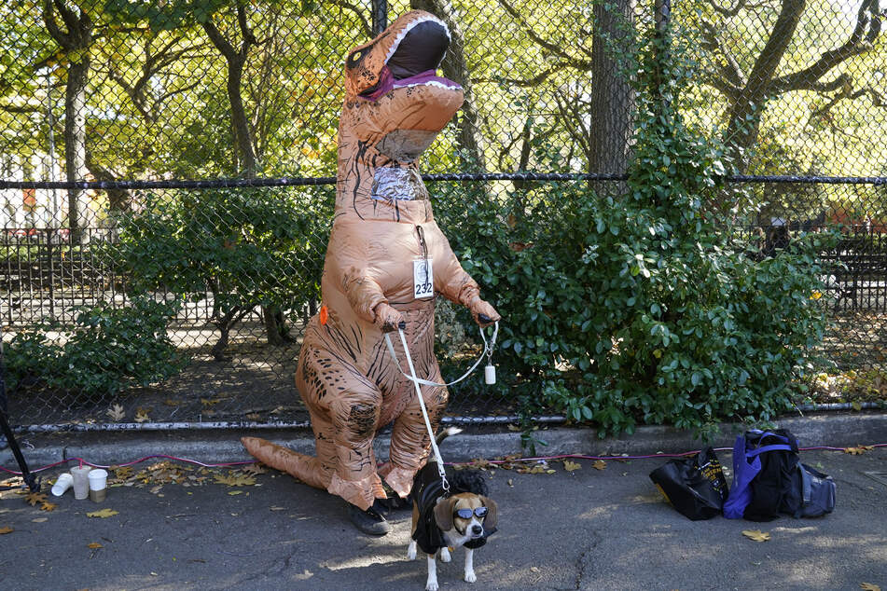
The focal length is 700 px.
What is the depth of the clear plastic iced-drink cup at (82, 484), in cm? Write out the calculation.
Endpoints: (81, 465), (78, 499)
True size ≈ 20.0 cm
Apparent size = sqrt((81 - 78)^2 + (499 - 465)^2) = 34 px
Distance = focal length * true size / apparent size = 700 * 20.0 / 34 = 411.8 cm
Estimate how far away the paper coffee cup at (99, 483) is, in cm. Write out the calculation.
Endpoints: (97, 468), (97, 502)
True size ≈ 19.5 cm
Apparent size = 502 - 468 = 34 px
Distance = focal length * true size / apparent size = 700 * 19.5 / 34 = 401.5 cm
